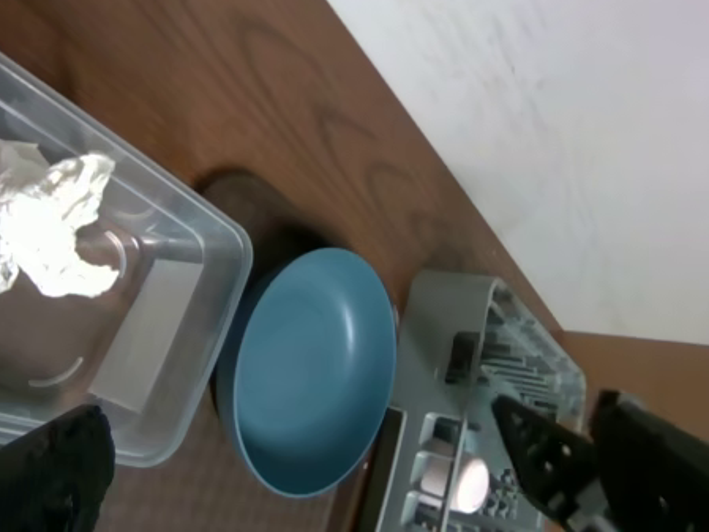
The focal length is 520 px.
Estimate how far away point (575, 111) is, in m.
0.536
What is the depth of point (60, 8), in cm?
30.5
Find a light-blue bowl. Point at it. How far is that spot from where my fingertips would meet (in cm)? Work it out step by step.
Where the fingertips would meet: at (344, 430), depth ≈ 9.5 cm
Light-blue bowl: at (305, 371), depth ≈ 47.3 cm
Forward = object depth - fingertip depth = 47.3 - 9.5 = 37.8 cm
Right of the fingertips ≈ -4.0 cm
Down from the fingertips ≈ 7.9 cm
Straight-line distance = √(forward² + right² + down²) = √(37.8² + (-4.0)² + 7.9²) = 38.8 cm
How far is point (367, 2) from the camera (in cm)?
48.6
